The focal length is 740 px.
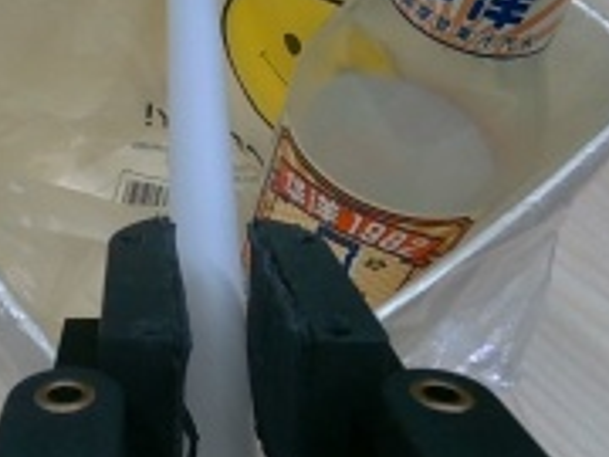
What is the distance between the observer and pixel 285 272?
0.090 metres

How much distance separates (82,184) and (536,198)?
19.5cm

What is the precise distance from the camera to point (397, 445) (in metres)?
0.069

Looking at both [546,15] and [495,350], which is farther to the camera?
[495,350]

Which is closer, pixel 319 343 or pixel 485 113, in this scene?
pixel 319 343

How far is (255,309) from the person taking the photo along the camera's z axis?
0.096 meters

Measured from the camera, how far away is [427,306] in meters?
0.147

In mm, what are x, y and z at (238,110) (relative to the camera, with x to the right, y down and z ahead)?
(-27, -48, 300)

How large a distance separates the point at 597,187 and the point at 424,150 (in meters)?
0.223

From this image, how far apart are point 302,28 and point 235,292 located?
16.1 cm

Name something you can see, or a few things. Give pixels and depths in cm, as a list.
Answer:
- stick (197, 79): 16.1 cm
- bottle (414, 113): 17.0 cm

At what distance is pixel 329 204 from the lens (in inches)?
7.42

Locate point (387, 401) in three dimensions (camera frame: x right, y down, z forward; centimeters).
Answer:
(0.8, 1.7, 7.3)

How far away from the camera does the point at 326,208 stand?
0.190 meters

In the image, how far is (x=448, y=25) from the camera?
15.6 cm

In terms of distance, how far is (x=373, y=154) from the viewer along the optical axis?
17.7 centimetres

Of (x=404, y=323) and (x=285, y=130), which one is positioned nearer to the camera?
(x=404, y=323)

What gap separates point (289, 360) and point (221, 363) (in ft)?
0.071
